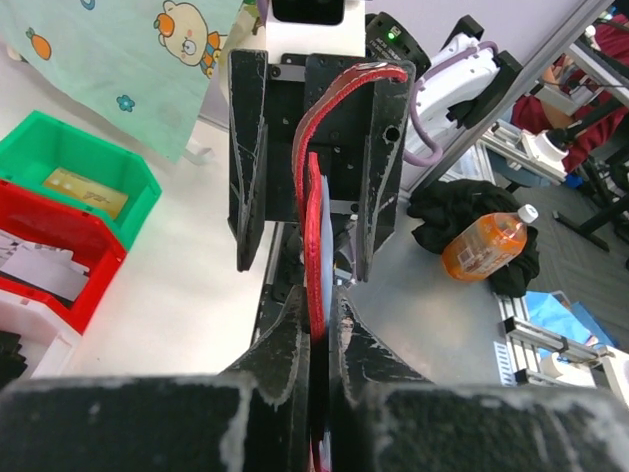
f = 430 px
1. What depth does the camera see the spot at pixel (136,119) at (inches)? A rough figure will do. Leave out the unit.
25
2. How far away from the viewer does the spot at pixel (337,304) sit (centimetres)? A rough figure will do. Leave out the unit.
12
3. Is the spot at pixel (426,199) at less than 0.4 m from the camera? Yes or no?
No
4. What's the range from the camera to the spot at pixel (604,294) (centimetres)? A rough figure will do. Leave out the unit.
302
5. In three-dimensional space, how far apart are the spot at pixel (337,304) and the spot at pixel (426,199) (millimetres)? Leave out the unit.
837
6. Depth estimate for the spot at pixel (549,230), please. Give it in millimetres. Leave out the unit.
3210
